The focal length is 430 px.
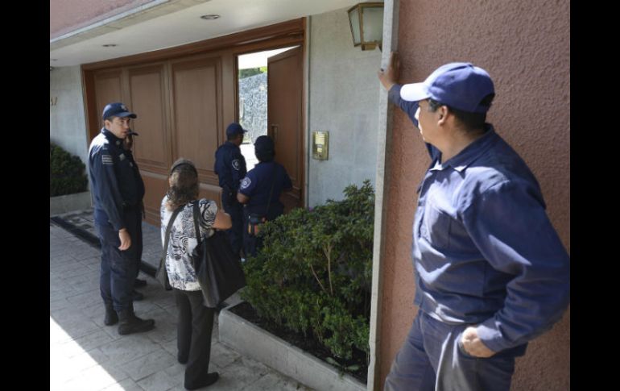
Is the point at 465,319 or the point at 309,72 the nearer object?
the point at 465,319

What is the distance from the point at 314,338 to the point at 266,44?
3533 mm

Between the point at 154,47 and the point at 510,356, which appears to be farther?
the point at 154,47

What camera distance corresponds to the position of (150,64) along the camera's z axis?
24.0 ft

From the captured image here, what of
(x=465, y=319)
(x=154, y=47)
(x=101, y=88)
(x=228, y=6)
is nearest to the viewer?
(x=465, y=319)

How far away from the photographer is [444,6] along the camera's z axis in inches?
88.1

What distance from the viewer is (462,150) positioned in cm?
178

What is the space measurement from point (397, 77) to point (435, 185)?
84 centimetres

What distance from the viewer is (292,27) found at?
471 cm

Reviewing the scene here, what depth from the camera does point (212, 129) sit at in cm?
638

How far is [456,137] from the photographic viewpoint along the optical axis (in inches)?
71.4

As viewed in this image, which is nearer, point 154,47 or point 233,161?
point 233,161

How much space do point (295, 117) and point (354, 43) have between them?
1584 millimetres

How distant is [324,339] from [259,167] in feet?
6.65

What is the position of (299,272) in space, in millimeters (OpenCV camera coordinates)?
(-85, 651, 3586)

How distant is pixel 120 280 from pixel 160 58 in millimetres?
4219

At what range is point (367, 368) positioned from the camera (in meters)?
3.12

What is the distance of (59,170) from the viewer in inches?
361

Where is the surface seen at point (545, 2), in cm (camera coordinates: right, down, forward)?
(105, -86, 190)

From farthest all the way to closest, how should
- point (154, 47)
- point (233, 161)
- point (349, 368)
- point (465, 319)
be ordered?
point (154, 47) → point (233, 161) → point (349, 368) → point (465, 319)

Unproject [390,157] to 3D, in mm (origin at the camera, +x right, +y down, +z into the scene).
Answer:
(486, -227, 2557)

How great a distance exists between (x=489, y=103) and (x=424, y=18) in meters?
0.83

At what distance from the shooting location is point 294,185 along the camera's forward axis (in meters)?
5.25
